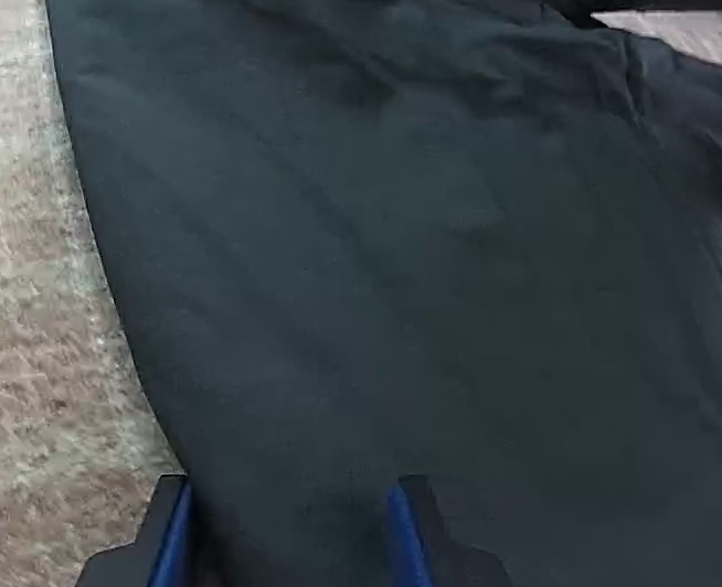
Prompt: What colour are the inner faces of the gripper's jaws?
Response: Blue.

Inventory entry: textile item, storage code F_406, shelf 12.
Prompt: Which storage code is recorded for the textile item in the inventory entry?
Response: F_406.

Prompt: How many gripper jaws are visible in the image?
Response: Two gripper jaws are visible.

Prompt: Along the viewing direction, how far away is the point at pixel <422, 205>, in centimetres? Roughly is fine.
Response: 18

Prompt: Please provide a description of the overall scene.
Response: A large piece of dark fabric with some wrinkles covers most of the view. A mottled, textured surface is visible along the left side. The two jaws of a gripper appear at the bottom edge.

